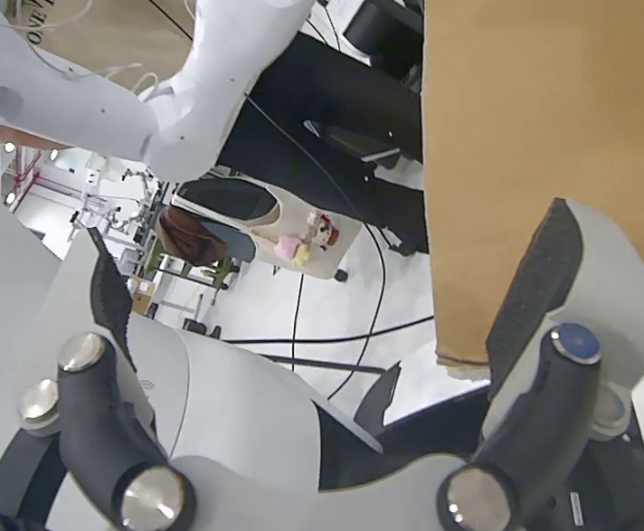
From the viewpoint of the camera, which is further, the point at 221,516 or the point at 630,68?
the point at 630,68

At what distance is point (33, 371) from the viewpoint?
0.288ft

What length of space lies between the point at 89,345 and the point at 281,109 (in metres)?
0.784

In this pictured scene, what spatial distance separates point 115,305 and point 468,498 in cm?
8.0

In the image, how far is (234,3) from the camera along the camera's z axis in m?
0.434

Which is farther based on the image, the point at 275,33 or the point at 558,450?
the point at 275,33

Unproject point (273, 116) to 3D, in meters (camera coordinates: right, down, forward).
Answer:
(-0.095, -0.274, 0.806)

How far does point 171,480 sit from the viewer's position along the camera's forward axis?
6.3 cm

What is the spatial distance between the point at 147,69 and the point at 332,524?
29.91 inches

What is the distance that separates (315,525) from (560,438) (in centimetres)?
3.7

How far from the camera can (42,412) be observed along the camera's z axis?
0.082 meters

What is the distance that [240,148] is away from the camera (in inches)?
31.73

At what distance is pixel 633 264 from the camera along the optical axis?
0.266ft

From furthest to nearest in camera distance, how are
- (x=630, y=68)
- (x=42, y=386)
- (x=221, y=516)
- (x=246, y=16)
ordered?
(x=246, y=16), (x=630, y=68), (x=42, y=386), (x=221, y=516)

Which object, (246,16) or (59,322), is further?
(246,16)

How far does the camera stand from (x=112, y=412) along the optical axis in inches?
3.01

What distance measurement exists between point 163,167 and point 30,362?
551 millimetres

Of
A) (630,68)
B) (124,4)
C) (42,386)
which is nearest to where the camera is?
(42,386)

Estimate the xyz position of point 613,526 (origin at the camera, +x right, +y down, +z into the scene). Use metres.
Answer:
(0.047, 0.042, 0.075)

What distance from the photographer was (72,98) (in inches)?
18.84

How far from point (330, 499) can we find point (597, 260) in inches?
2.40

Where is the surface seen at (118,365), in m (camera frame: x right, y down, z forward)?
(-0.036, 0.018, 0.084)

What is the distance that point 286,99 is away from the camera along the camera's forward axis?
796mm
